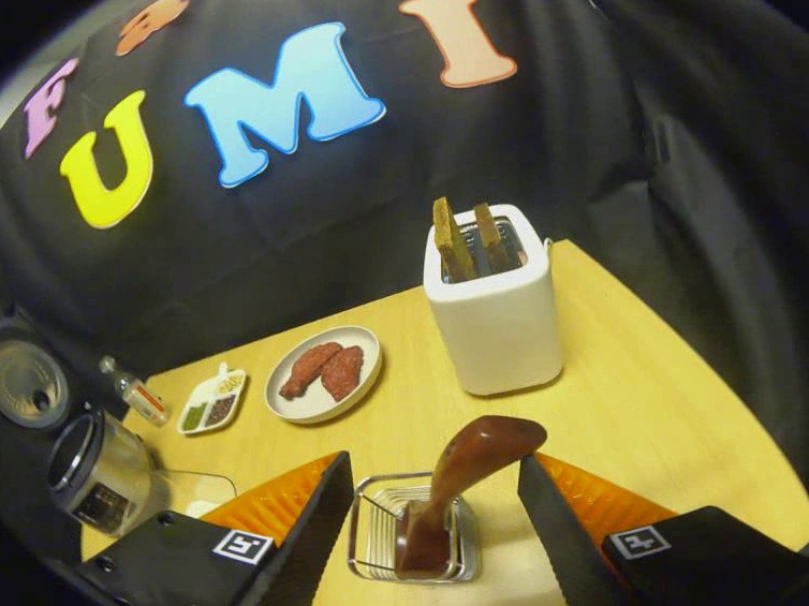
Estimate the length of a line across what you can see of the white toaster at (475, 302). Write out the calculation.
Real span ≈ 10.5 cm
Edges: (433, 312), (552, 286)
Span in pixels = sqrt((552 - 433)^2 + (312 - 286)^2) = 122 px
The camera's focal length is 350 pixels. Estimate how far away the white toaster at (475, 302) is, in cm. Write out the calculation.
Depth = focal length * real span / span in pixels = 350 * 10.5 / 122 = 30.1 cm
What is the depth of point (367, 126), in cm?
54.2
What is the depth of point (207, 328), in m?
0.70
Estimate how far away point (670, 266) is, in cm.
68.6
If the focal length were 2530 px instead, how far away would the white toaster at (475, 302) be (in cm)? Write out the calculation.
Depth = focal length * real span / span in pixels = 2530 * 10.5 / 122 = 217.7 cm
